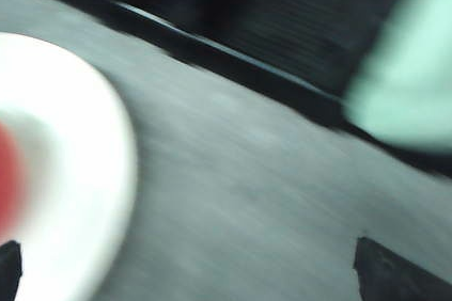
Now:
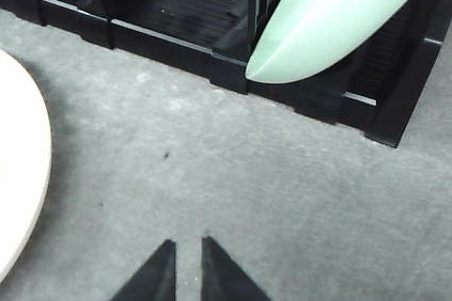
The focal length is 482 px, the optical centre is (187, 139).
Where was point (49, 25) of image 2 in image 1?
[131, 34]
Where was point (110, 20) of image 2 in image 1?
[200, 39]
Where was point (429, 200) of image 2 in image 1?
out of view
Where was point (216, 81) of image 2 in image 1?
[309, 115]
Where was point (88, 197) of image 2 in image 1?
[163, 231]
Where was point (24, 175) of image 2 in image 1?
[99, 200]
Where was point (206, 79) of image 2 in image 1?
[300, 113]
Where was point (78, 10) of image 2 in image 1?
[167, 24]
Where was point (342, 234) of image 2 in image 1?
out of view
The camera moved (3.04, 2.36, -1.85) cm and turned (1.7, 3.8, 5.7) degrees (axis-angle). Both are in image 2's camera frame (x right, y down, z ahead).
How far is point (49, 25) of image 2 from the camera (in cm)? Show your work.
Same point in image 1: (131, 34)
Lens distortion: small
Corrected for the turn = (131, 34) rotated by (-1.7, -3.8, -5.7) degrees = (89, 56)
Disparity in x = 89 - 49 = 40 px
Pixels from centre = 89 - 187 = -98 px
Depth = (focal length · move right - pixels from centre · move ahead) / disparity = (482 · 3.04 - (-98) · (-1.85)) / 40 = (1465.28 - 181.3) / 40 = 1283.98 / 40 = 32.1 cm
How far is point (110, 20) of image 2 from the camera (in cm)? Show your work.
Same point in image 1: (200, 39)
Lens distortion: small
Corrected for the turn = (200, 39) rotated by (-1.7, -3.8, -5.7) degrees = (159, 55)
Disparity in x = 159 - 110 = 49 px
Pixels from centre = 159 - 187 = -28 px
Depth = (focal length · move right - pixels from centre · move ahead) / disparity = (482 · 3.04 - (-28) · (-1.85)) / 49 = (1465.28 - 51.8) / 49 = 1413.48 / 49 = 28.8 cm
